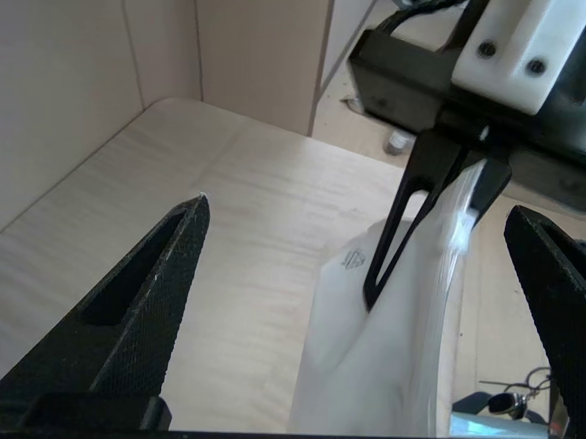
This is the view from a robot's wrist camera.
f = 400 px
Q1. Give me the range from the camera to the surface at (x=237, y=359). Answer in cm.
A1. About 26.6 cm.

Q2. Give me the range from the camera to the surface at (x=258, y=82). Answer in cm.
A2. About 39.6 cm.

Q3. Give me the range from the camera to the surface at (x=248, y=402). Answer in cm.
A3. About 24.8 cm.

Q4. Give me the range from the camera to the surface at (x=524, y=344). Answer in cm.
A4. About 108.2 cm.

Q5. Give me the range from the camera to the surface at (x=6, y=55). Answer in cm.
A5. About 27.4 cm.

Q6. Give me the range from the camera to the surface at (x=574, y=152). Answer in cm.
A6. About 13.2 cm.

